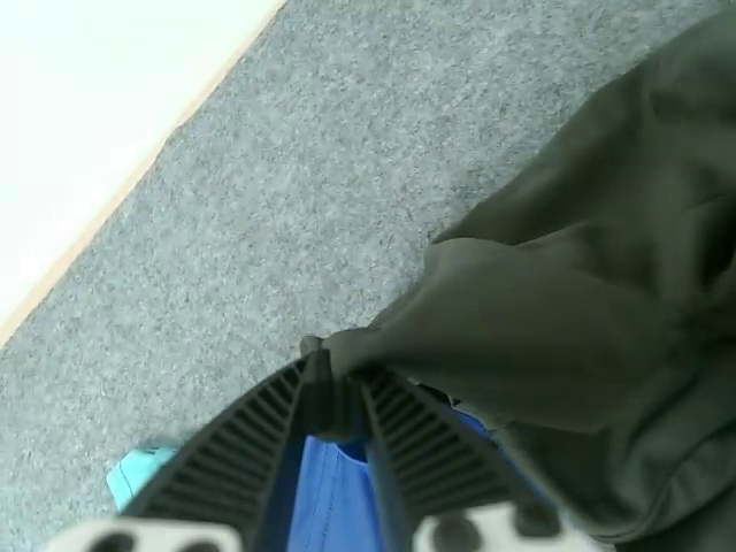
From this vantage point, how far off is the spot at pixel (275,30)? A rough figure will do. approximately 39 centimeters
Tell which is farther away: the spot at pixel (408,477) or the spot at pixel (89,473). the spot at pixel (89,473)
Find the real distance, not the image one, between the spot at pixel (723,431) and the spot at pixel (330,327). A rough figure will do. approximately 20 centimeters
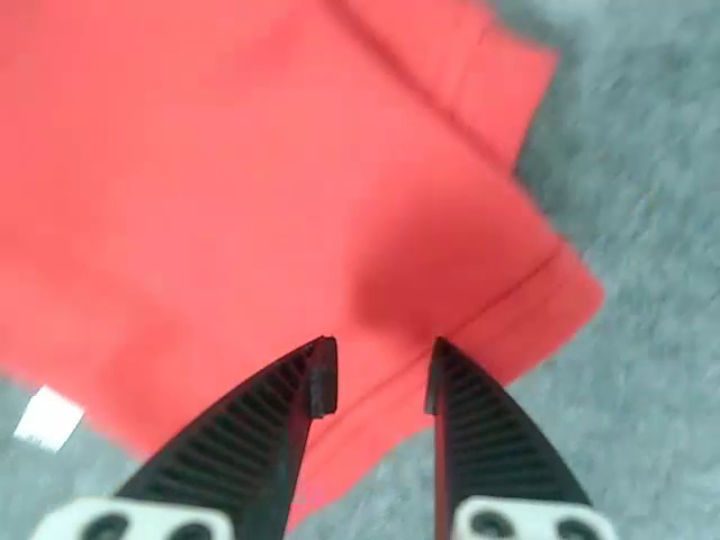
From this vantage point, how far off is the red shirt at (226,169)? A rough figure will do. approximately 15 centimeters
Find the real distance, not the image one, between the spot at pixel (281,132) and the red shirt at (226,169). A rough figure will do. approximately 2 centimeters
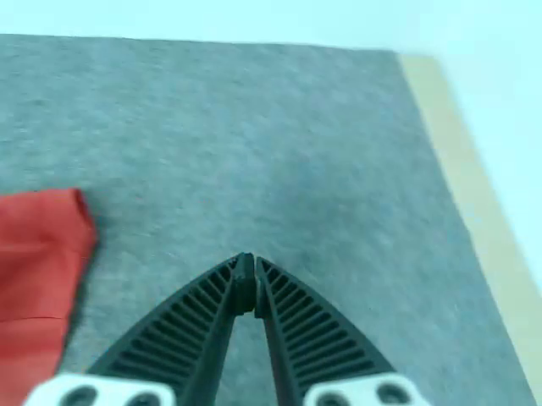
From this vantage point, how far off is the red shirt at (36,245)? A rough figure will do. approximately 34 centimeters
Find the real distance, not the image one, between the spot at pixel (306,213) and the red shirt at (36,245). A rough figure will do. approximately 26 centimeters
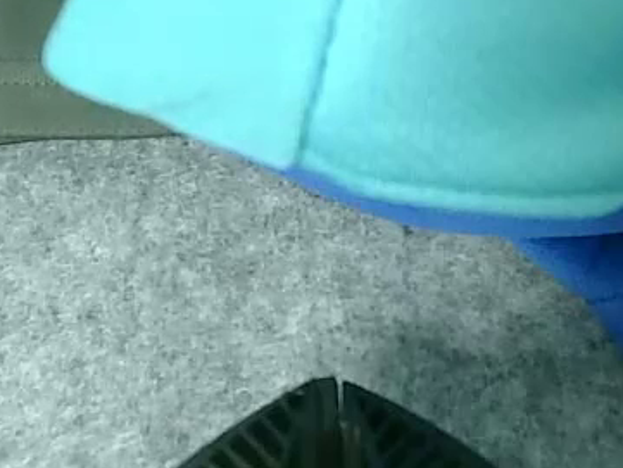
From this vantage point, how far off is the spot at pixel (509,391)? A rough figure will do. approximately 14 centimeters
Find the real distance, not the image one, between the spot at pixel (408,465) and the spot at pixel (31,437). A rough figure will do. approximately 9 centimeters
